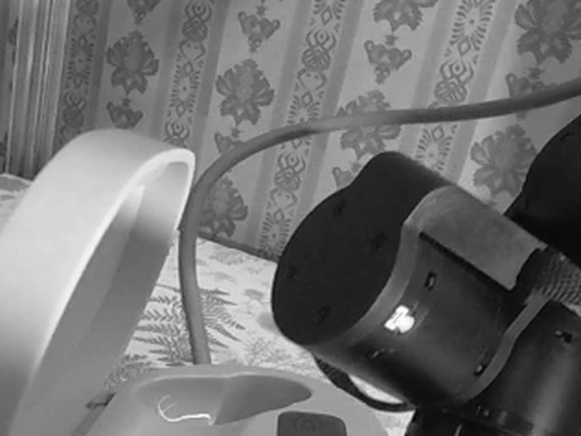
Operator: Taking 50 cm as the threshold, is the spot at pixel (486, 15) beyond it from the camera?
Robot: Yes.
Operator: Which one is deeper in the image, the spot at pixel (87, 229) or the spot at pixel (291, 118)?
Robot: spot at pixel (291, 118)
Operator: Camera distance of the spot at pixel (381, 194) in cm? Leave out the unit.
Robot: 22.7
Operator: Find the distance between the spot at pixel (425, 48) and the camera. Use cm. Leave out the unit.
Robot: 73.3
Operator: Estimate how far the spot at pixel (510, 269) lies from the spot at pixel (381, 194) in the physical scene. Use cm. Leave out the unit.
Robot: 4.7
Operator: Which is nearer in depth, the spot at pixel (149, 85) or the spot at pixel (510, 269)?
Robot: spot at pixel (510, 269)
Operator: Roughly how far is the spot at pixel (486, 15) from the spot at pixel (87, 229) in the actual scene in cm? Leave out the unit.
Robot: 71.0
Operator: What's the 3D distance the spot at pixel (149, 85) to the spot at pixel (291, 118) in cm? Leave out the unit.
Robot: 17.3
